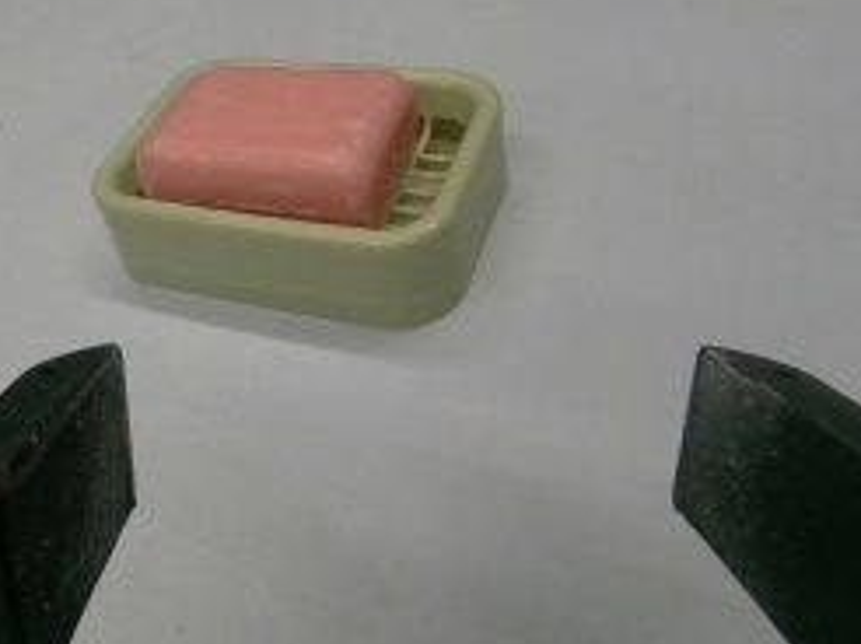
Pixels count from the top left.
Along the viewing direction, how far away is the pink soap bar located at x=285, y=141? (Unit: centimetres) Around 22.0 cm.
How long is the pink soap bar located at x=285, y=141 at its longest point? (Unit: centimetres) It measures roughly 7.8 cm.
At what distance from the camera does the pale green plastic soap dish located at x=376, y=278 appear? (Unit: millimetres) 214 mm or so.
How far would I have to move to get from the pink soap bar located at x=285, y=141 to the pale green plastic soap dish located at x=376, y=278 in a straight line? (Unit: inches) About 1.9 in apart.
